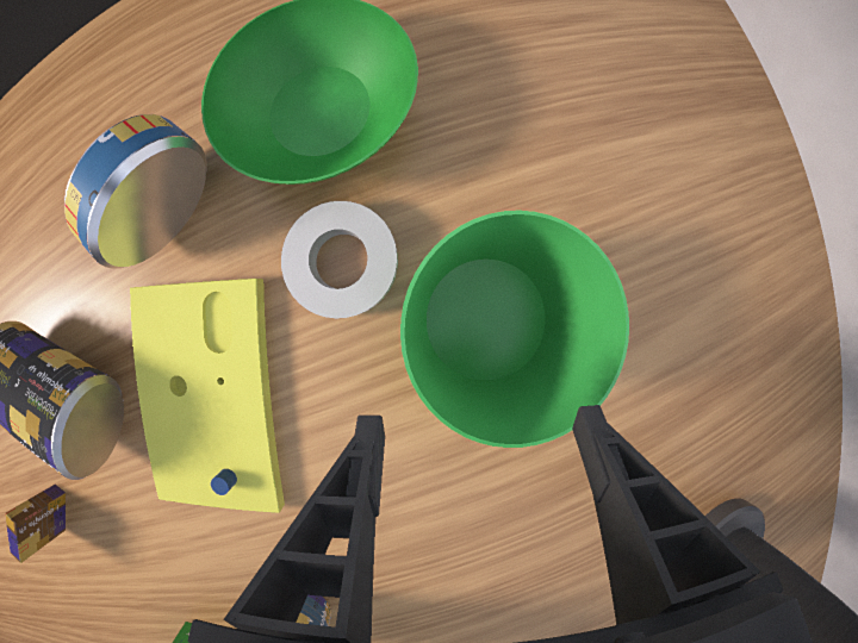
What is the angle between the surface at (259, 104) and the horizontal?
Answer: 45 degrees
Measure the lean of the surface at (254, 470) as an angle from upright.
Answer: 90 degrees
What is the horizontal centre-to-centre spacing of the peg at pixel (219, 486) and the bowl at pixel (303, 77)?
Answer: 233 mm
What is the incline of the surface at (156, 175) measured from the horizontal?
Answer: 90 degrees
